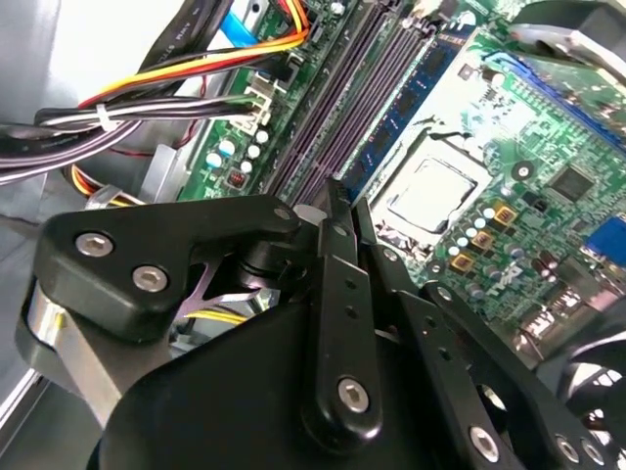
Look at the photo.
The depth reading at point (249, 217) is 10cm.
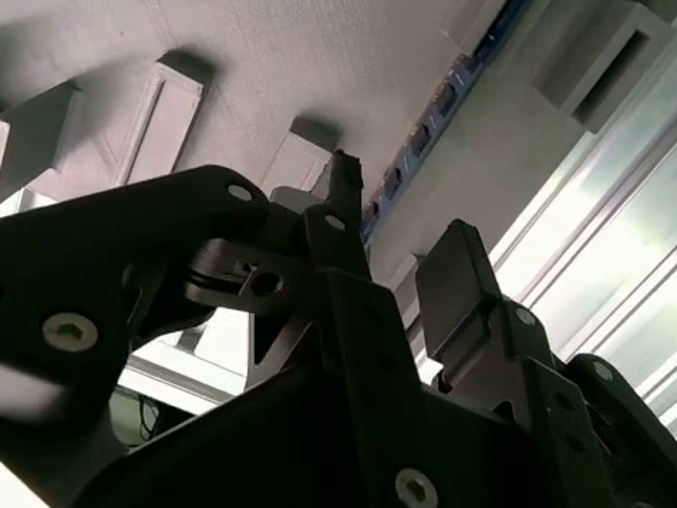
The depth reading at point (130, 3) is 18cm.
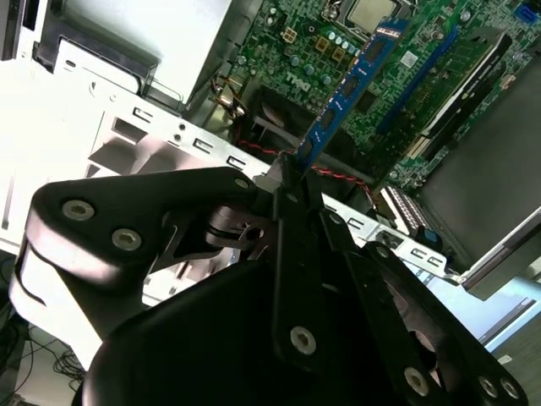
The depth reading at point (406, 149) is 29cm.
